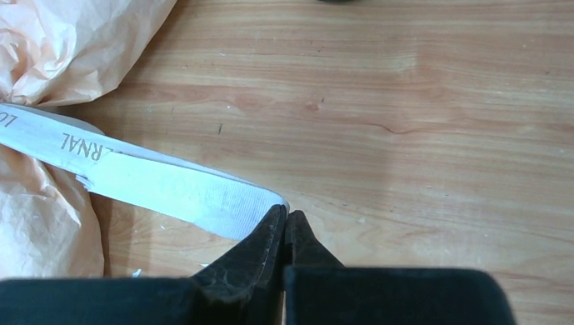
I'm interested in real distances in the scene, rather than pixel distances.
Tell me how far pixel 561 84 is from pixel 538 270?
0.112m

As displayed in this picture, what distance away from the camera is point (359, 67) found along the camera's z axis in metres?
0.242

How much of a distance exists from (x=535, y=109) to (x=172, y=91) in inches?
9.93

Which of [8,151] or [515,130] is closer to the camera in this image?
[515,130]

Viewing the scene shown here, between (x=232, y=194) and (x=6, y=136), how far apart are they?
0.576ft

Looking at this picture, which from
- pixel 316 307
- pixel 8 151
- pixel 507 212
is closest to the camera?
pixel 316 307

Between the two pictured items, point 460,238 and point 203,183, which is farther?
point 460,238

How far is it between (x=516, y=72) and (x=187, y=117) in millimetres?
228

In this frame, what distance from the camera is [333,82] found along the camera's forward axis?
247mm

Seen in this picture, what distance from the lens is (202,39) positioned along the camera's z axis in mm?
278

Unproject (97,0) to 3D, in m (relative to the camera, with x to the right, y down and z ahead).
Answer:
(-0.123, -0.105, 0.237)

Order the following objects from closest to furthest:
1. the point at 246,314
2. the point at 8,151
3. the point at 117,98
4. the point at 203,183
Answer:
the point at 246,314
the point at 203,183
the point at 8,151
the point at 117,98

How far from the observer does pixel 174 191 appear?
0.150 m

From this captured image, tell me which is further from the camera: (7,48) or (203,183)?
(7,48)

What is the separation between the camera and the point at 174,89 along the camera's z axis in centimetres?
28.3

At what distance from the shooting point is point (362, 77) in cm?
24.1

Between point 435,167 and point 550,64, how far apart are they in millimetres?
91

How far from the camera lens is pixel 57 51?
0.242 metres

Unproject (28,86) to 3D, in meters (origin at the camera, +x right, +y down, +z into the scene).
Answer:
(-0.176, -0.052, 0.249)

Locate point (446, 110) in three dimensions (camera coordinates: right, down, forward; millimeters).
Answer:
(102, -33, 225)

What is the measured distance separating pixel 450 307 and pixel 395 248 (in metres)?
0.210

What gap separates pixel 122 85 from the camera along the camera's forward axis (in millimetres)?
297

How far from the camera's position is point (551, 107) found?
208 millimetres
